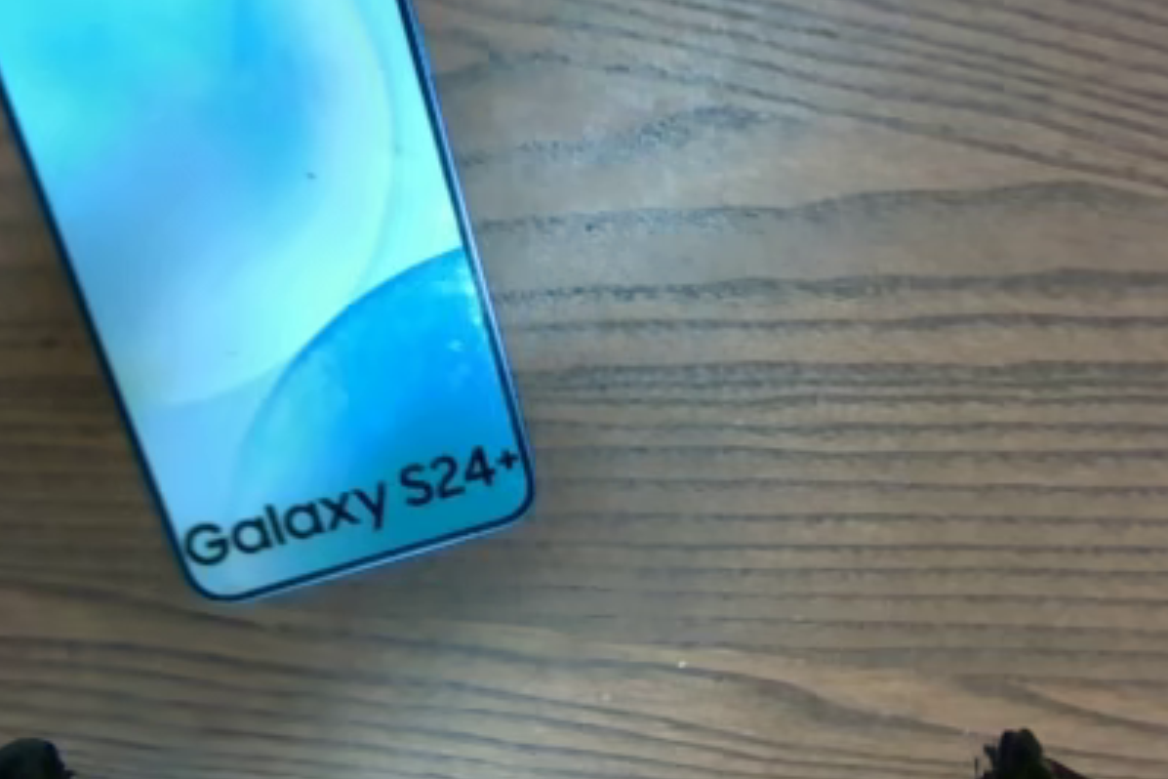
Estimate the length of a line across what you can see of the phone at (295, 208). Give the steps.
Physical size ≈ 7.4 cm
Edges: (71, 271), (452, 165)
Size in the image = √((452 − 71)² + (271 − 165)²) = 395 px
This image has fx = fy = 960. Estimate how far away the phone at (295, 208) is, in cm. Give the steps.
Distance = focal length × physical size ÷ size in the image = 960 × 7.4 ÷ 395 = 18.0 cm
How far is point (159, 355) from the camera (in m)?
0.18
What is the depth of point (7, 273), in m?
0.18
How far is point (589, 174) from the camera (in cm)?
19.3
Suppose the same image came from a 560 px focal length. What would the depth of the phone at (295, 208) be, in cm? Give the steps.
Distance = focal length × physical size ÷ size in the image = 560 × 7.4 ÷ 395 = 10.5 cm
